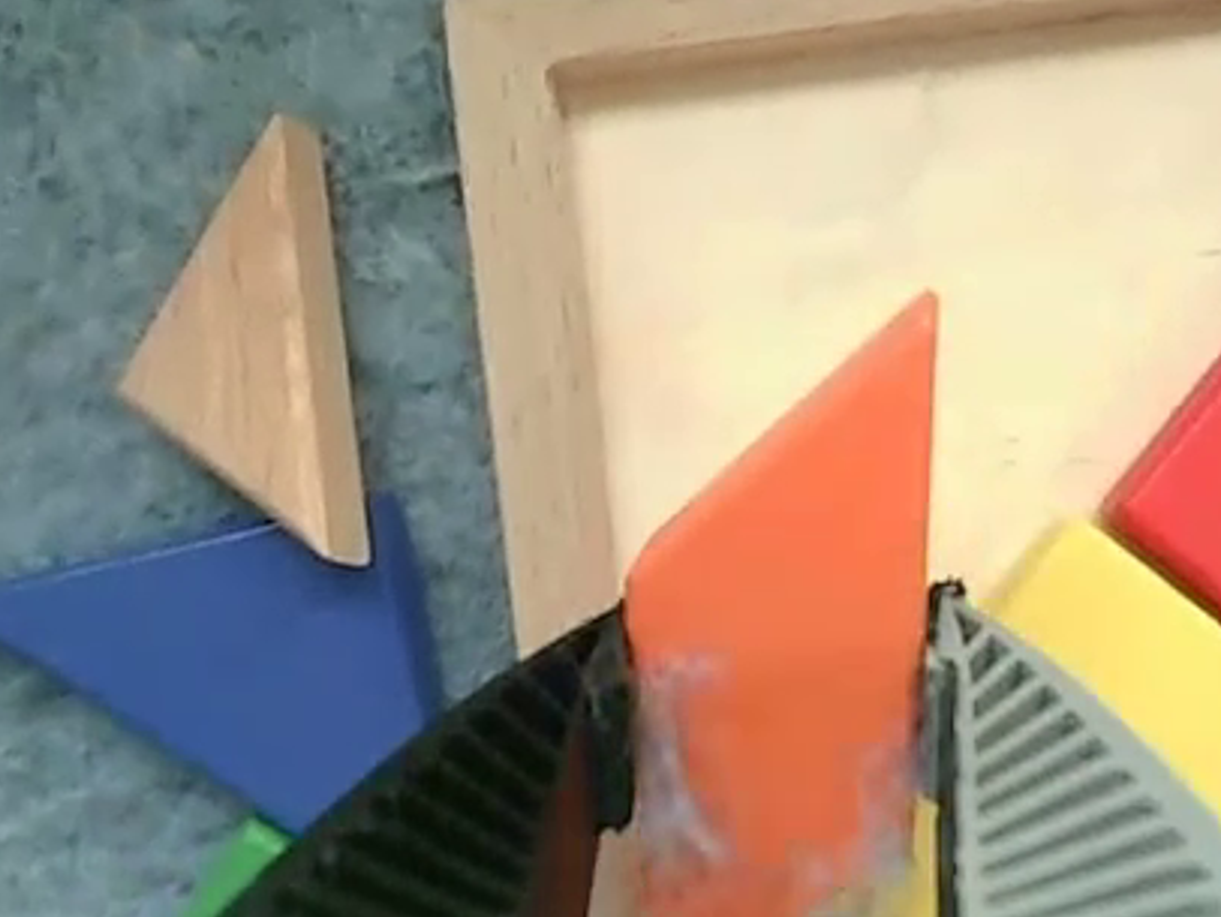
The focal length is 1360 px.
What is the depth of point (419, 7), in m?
0.151
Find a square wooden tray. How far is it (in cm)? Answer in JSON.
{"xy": [1087, 121], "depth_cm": 14.5}
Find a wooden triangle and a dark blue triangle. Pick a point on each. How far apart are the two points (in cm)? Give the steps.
Wooden triangle: pixel (239, 371), depth ≈ 13.9 cm
Dark blue triangle: pixel (278, 665), depth ≈ 14.1 cm
Gap across the image ≈ 3.1 cm
Depth gap = 14.1 − 13.9 = 0.2 cm
Distance = √(gap across the image² + depth gap²) = √(3.1² + 0.2²) = 3.1 cm
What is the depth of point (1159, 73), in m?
0.145
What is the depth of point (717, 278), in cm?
14.6
